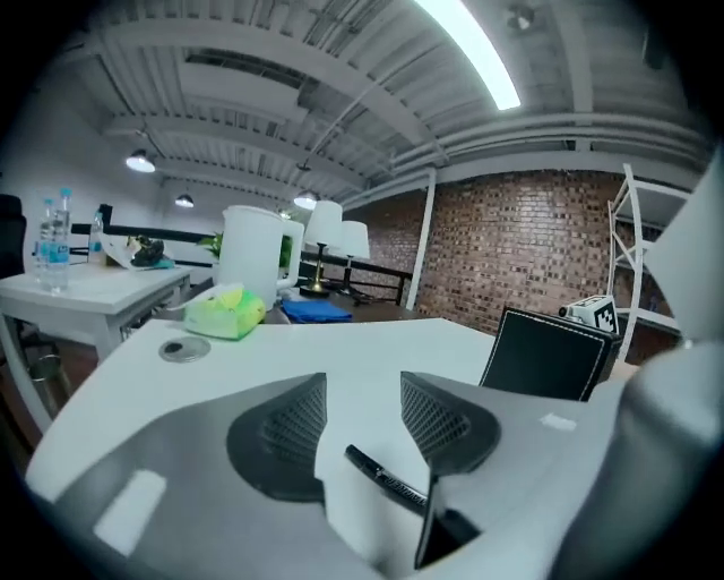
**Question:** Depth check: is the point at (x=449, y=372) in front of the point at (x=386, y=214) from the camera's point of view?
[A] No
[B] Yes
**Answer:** [B]

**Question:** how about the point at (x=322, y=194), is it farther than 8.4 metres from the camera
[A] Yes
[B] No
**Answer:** [B]

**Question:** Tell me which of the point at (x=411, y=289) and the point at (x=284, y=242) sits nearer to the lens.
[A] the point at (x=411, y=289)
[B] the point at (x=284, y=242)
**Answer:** [B]

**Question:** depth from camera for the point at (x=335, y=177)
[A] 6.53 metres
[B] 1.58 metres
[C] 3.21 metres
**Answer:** [C]

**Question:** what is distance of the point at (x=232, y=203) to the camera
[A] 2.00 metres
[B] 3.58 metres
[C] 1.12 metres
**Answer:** [B]

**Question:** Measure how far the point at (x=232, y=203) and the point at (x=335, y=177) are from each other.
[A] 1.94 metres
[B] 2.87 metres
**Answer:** [B]

